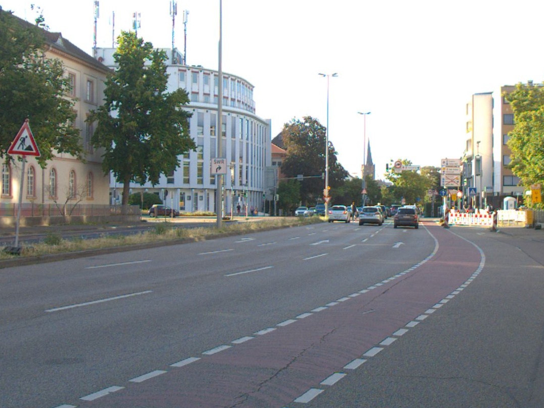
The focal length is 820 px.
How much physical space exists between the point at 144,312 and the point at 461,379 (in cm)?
519

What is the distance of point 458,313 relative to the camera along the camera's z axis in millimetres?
11682

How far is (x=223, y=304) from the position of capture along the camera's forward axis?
39.5 ft

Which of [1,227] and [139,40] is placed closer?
[1,227]

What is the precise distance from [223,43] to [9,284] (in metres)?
25.4

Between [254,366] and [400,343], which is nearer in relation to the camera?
[254,366]

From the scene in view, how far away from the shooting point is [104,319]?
10443 mm

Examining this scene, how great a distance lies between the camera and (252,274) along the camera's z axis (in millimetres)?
17239

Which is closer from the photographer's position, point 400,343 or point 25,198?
point 400,343

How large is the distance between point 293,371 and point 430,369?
4.34ft

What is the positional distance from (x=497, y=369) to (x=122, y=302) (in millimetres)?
6215

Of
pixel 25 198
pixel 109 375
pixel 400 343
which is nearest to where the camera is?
pixel 109 375

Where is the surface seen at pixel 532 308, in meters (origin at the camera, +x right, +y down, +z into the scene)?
(3.99, 1.52, 12.41)

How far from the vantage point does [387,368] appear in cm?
764

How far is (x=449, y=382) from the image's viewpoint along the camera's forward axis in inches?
284

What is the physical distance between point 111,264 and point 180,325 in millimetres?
9460

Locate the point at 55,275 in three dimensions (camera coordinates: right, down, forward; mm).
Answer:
(-4234, 1331, 16131)

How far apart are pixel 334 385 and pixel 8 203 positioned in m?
52.9

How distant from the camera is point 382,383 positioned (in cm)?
706

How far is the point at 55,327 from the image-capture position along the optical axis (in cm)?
992

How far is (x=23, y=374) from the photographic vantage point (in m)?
7.06

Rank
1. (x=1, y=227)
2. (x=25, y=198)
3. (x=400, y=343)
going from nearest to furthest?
(x=400, y=343)
(x=1, y=227)
(x=25, y=198)

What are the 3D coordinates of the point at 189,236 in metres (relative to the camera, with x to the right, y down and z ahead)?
(-3.12, 1.17, 30.90)
